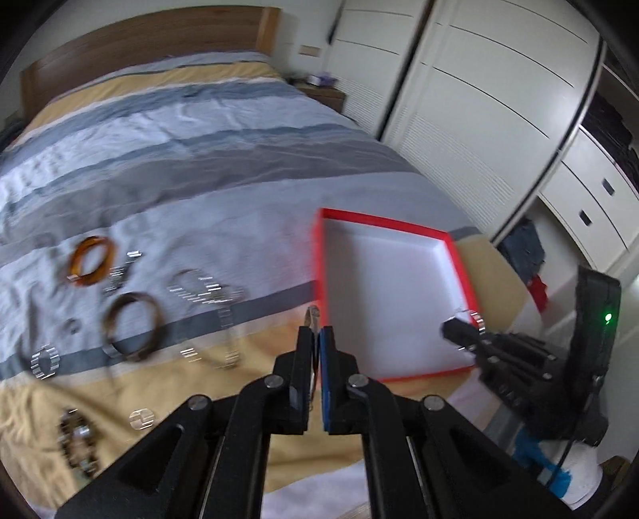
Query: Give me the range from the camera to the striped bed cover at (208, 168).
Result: The depth at the striped bed cover at (208, 168) is 366 mm.
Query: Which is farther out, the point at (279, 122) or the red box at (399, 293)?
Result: For the point at (279, 122) versus the red box at (399, 293), the deeper object is the point at (279, 122).
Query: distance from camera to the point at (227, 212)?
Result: The distance from the camera to the point at (227, 212) is 308 mm.
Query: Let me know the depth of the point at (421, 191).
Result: Measured from the camera, the point at (421, 191) is 473 mm away.
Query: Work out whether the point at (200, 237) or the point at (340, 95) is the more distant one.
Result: Of the point at (200, 237) and the point at (340, 95), the one with the larger depth is the point at (340, 95).
